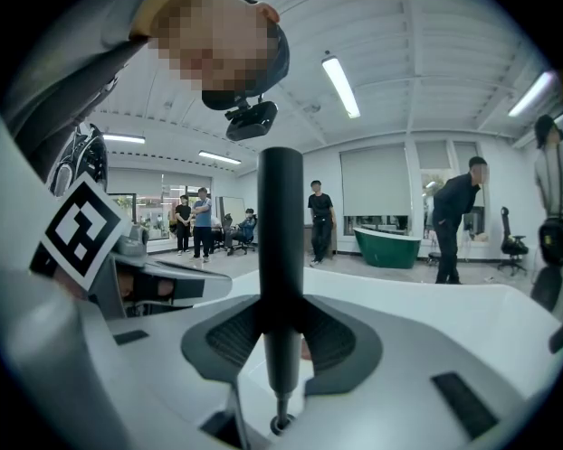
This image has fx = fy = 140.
between the point at (x=360, y=229) and the point at (x=192, y=256) which is further from camera
point at (x=192, y=256)
What's the camera depth reading for the point at (x=355, y=158)? (Unit: m) Number only.
2.77
In this picture, how far from the camera is the point at (x=246, y=194)? (Unit: m) Number only.
4.94
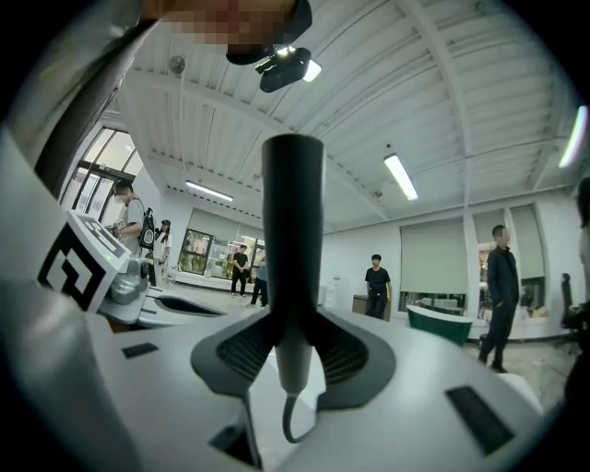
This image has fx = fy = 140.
between the point at (x=199, y=209) and the point at (x=190, y=159) which is further from camera
point at (x=199, y=209)
What's the camera depth reading for the point at (x=314, y=120)? (Unit: m) Number only.
1.40
In this picture, how far from the camera is the point at (x=340, y=163)? (Unit: m) Number only.
2.04
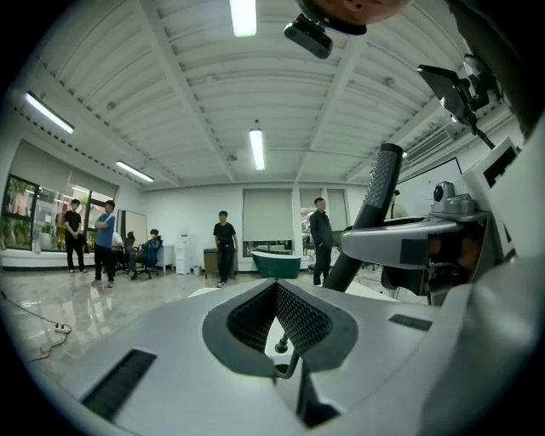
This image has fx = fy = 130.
between the point at (x=164, y=157) and the point at (x=157, y=179) which is further from camera
point at (x=157, y=179)
What's the camera depth reading for the point at (x=170, y=243)? (Unit: m) Number only.
3.36
In this picture, how far from the camera is the point at (x=224, y=150)? (Unit: m) Number only.
2.47
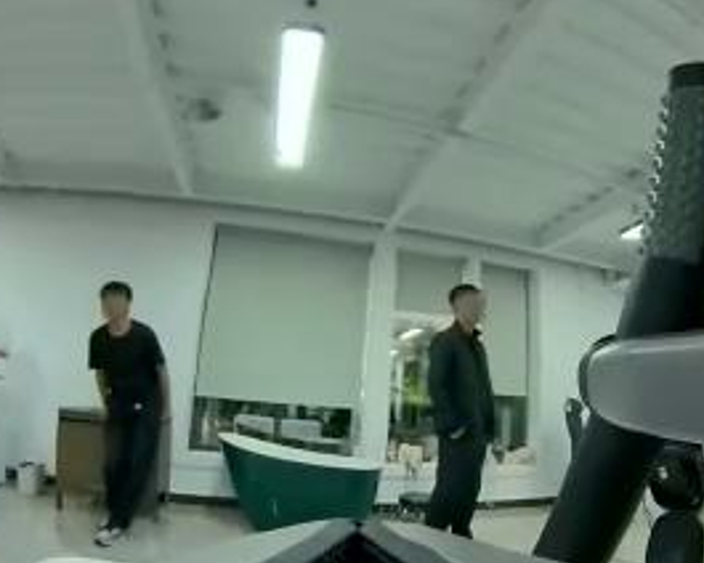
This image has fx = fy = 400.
between the point at (x=646, y=147) and the point at (x=591, y=213) which is further from camera
point at (x=591, y=213)
What's the camera depth reading for the point at (x=253, y=54)? (Unit: m) Number only.
2.14
In this picture, how far from the camera is the point at (x=290, y=128)? (Unit: m) Number only.
2.31
